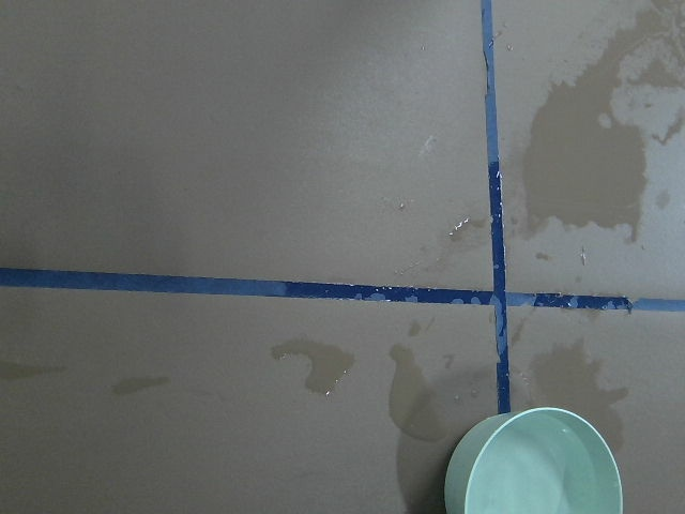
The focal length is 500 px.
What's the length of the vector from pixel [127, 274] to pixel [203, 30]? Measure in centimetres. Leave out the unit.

16.3

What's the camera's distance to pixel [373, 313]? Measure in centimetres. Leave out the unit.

33.2

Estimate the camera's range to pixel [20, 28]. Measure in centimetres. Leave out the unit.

28.4

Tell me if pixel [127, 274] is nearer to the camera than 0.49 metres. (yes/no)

yes

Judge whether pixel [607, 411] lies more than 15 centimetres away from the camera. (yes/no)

yes

